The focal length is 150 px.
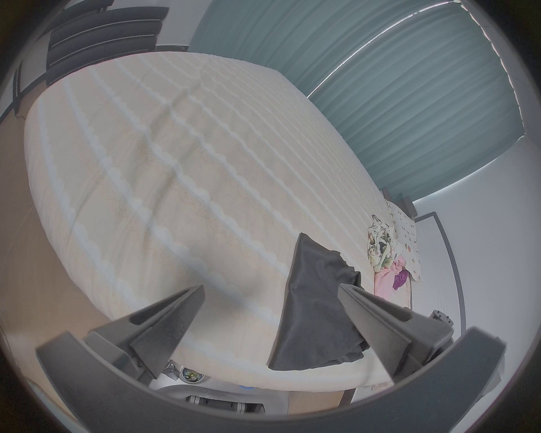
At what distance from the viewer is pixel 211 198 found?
202 millimetres

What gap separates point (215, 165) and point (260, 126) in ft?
0.679

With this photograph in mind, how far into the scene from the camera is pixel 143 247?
0.421ft

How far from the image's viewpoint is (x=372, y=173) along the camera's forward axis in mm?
1415

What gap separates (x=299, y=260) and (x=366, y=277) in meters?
0.340

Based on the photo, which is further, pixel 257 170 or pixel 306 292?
pixel 257 170

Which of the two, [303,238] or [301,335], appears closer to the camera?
[301,335]

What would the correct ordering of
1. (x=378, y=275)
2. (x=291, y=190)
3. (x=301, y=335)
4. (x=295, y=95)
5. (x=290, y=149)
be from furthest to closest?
1. (x=295, y=95)
2. (x=378, y=275)
3. (x=290, y=149)
4. (x=291, y=190)
5. (x=301, y=335)

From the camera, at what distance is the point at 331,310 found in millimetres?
234

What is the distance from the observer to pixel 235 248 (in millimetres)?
198

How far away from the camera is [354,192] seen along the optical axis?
61.0 centimetres

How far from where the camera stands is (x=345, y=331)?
0.234 meters

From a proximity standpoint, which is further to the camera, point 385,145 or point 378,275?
point 385,145

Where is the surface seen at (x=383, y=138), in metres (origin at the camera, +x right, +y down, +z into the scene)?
(1.140, -0.776, 1.120)

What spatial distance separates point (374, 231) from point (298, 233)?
1.508 feet

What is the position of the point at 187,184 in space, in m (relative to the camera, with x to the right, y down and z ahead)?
(-0.115, -0.045, 0.187)

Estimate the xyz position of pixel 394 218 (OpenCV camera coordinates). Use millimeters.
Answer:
(1103, 13, 1046)

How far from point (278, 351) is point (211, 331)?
0.324 feet

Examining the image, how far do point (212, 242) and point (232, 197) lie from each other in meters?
0.078

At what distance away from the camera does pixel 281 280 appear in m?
0.221

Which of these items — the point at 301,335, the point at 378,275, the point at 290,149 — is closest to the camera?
the point at 301,335

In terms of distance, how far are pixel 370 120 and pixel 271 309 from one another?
1679mm

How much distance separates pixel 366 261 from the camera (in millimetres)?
447
